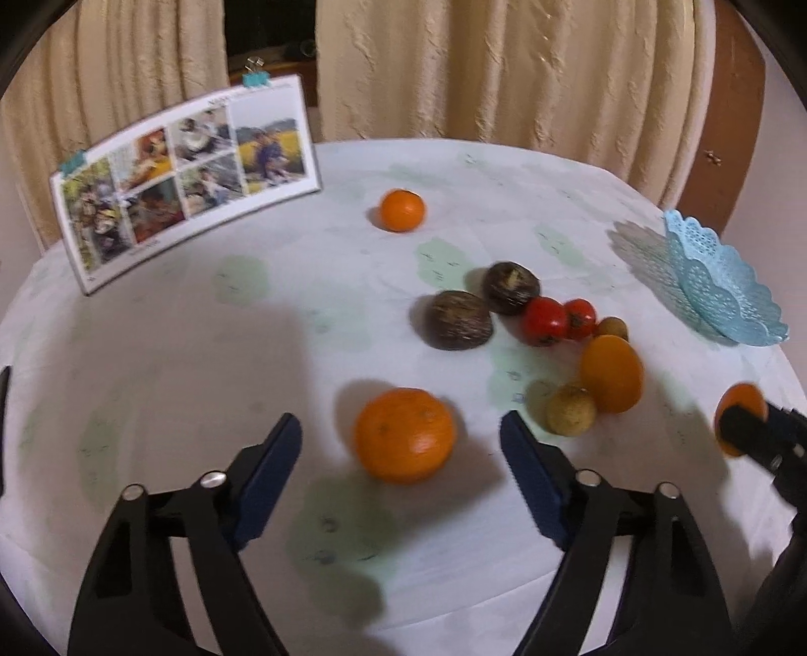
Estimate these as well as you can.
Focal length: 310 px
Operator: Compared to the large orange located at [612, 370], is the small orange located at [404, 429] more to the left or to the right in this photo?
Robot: left
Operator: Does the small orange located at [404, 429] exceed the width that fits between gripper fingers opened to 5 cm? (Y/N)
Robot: N
